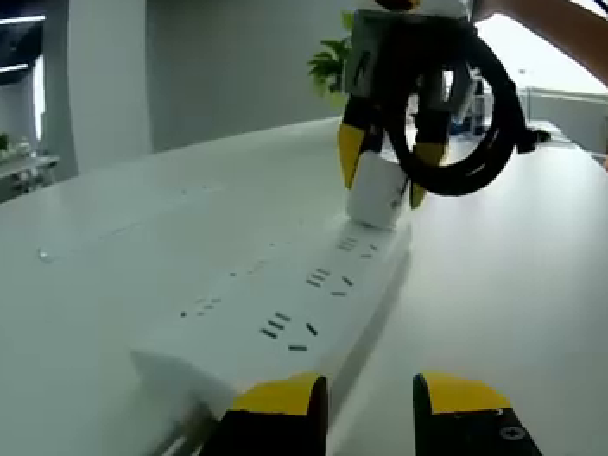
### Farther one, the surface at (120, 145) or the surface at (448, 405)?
The surface at (120, 145)

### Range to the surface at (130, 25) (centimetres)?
About 258.7 cm

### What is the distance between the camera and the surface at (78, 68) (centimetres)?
About 223.4 cm

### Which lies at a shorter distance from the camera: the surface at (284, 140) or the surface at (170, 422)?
The surface at (170, 422)

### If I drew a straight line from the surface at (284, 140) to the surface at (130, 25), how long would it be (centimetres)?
About 265.0 cm

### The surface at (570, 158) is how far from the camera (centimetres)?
About 58.4 cm

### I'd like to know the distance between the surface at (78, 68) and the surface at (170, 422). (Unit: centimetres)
About 300.0 cm

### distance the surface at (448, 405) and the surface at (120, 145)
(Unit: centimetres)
About 318.8 cm

